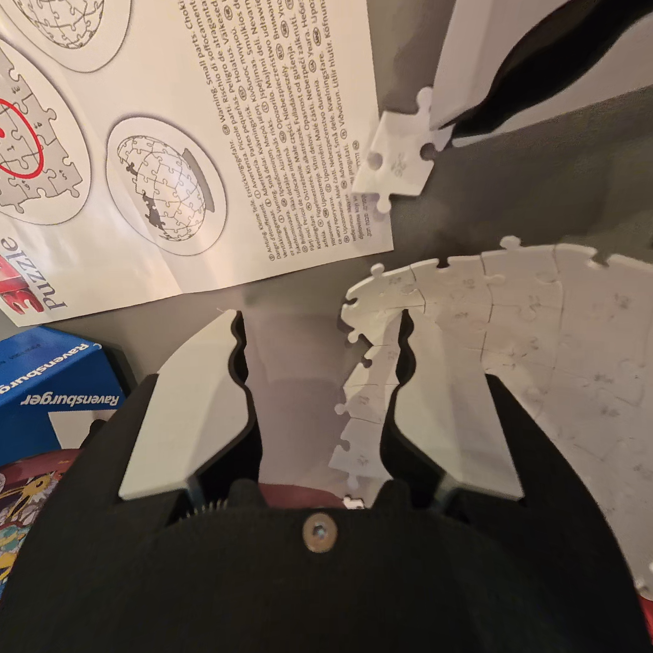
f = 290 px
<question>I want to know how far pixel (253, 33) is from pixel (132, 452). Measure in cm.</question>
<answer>Approximately 12.6 cm.</answer>
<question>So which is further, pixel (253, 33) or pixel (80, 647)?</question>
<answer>Pixel (253, 33).</answer>
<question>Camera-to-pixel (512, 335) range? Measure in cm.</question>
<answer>Approximately 12.1 cm.</answer>
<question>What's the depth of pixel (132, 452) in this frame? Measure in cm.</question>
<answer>Approximately 6.4 cm.</answer>
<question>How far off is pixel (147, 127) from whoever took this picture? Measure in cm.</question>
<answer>Approximately 10.7 cm.</answer>
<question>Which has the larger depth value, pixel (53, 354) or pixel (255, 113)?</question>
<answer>Pixel (53, 354).</answer>
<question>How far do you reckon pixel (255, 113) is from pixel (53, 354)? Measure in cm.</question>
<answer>Approximately 14.6 cm.</answer>
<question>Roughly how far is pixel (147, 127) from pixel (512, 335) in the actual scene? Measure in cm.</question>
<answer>Approximately 16.4 cm.</answer>
